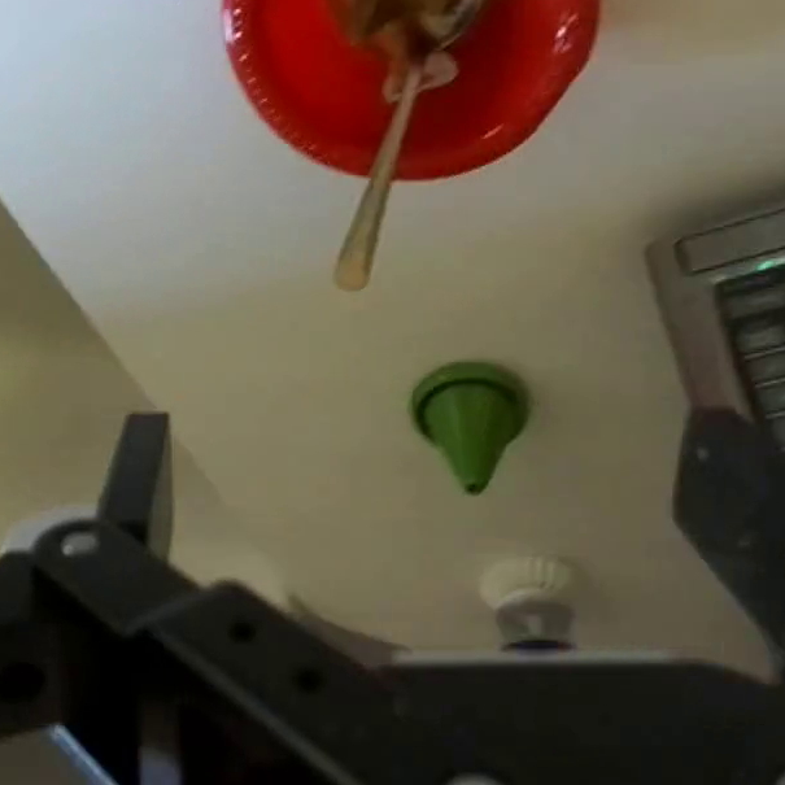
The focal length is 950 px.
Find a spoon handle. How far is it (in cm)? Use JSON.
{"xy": [353, 270], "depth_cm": 42.9}
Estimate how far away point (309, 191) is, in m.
0.50
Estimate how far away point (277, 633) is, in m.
0.09
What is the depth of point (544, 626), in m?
0.69
